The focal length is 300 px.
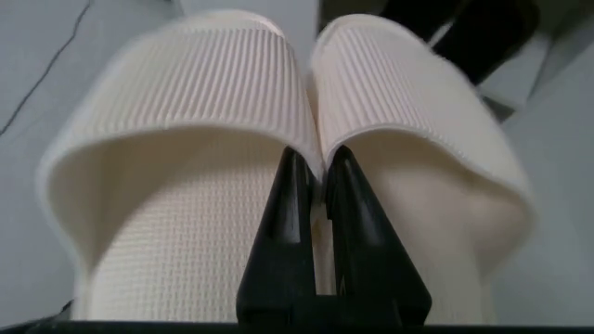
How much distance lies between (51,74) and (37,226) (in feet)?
1.633

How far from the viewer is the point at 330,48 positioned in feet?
0.525

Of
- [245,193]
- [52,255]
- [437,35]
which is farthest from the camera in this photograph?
[52,255]

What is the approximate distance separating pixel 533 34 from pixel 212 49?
19.06 inches

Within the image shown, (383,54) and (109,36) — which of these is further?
(109,36)

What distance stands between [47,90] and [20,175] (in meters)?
0.282

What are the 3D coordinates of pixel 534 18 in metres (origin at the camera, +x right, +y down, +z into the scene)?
(0.335, -0.206, 0.426)

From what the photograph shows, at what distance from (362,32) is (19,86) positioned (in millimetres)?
1215

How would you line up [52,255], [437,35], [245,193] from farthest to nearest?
[52,255] → [437,35] → [245,193]

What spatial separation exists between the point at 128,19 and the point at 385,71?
1.197 metres

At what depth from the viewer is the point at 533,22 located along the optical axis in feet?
1.392

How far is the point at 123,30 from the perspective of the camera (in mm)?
1034

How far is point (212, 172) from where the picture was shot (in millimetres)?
139

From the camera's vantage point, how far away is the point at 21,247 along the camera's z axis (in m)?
0.766

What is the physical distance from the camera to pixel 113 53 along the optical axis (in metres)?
0.993

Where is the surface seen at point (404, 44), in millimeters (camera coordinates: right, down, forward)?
(57, -63, 159)

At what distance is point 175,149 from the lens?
140 mm

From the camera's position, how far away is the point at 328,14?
1.574 ft

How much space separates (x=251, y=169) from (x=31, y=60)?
4.106 feet

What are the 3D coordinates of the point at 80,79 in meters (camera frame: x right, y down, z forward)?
(-0.680, -0.270, 0.954)

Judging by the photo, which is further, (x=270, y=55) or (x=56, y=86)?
(x=56, y=86)

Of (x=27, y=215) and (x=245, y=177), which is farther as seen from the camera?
(x=27, y=215)

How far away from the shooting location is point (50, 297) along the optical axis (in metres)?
0.720
